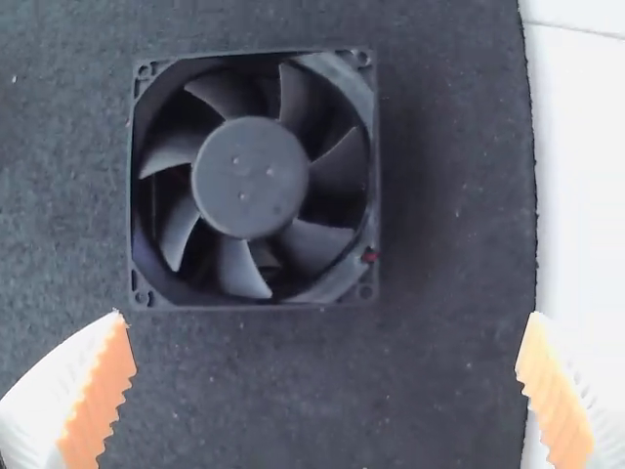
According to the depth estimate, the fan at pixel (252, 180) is 7.6 inches from the camera.
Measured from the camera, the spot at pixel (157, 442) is 8.9 inches away.
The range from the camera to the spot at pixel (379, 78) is 8.8 inches.
